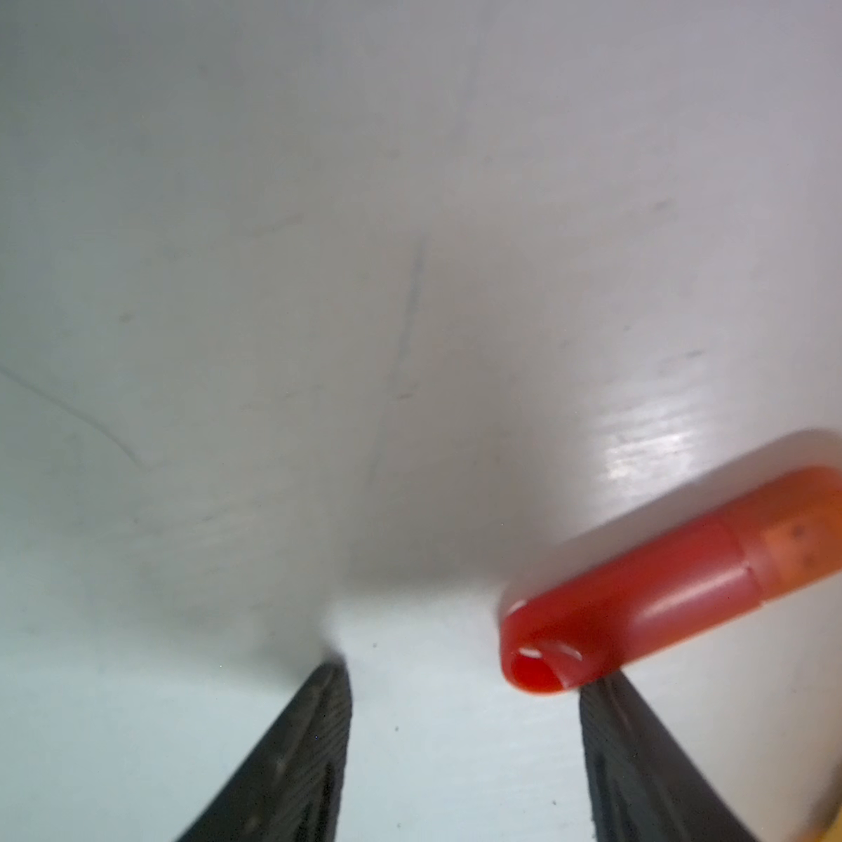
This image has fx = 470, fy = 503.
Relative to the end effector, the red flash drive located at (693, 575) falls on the right.
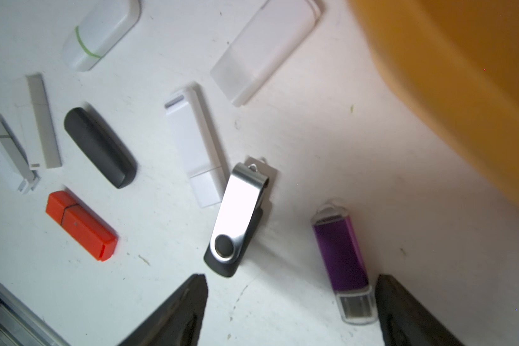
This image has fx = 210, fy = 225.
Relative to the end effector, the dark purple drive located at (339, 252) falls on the right.
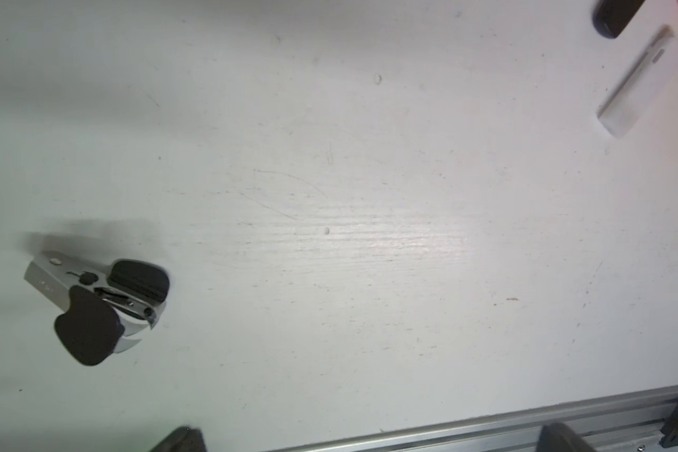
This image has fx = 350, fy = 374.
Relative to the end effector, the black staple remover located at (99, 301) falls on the left.
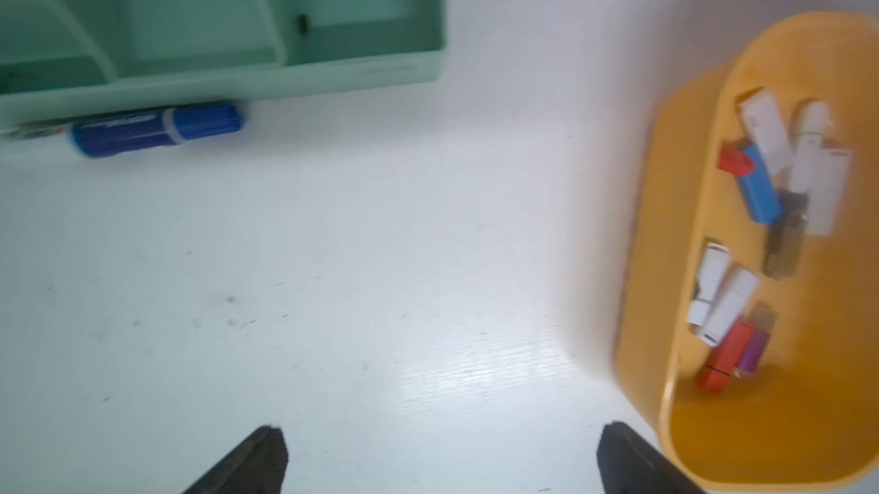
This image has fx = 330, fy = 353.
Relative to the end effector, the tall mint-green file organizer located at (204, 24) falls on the left.
